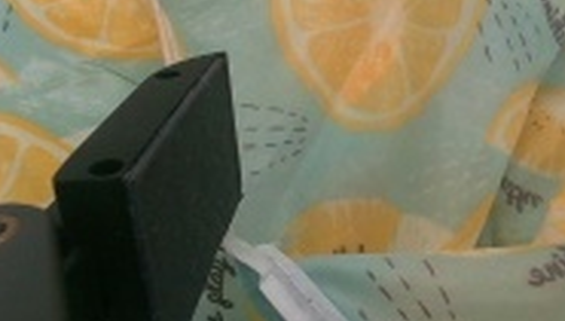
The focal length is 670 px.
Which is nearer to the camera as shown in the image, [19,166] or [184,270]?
[184,270]

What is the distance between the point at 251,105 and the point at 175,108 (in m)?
0.058

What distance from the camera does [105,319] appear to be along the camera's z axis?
0.081m

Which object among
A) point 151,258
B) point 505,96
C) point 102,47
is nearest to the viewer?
point 151,258

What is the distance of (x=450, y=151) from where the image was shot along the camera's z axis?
0.135m

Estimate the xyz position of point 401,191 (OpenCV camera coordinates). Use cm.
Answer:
(2.5, 0.6, 13.5)

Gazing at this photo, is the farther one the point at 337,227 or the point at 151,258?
the point at 337,227

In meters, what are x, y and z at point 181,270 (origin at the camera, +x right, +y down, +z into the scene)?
(-0.012, 0.014, 0.088)

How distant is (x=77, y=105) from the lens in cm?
15.8

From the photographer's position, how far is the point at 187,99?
0.091 m

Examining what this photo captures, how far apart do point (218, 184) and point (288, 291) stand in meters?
0.021

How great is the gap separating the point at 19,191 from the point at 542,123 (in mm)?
117

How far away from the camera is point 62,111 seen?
0.155 meters

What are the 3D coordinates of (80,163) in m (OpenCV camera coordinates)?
(-0.022, 0.000, 0.078)

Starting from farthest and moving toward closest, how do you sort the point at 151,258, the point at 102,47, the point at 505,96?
the point at 102,47 > the point at 505,96 > the point at 151,258

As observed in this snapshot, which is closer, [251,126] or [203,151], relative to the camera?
[203,151]

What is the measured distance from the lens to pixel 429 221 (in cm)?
13.4

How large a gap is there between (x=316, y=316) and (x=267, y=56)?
7.5 centimetres

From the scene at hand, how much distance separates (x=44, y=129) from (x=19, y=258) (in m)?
0.084

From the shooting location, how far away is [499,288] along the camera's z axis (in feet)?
0.337

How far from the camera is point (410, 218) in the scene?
13.4 centimetres

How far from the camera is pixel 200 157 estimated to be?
9.4 centimetres

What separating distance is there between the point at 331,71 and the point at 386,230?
0.122 feet
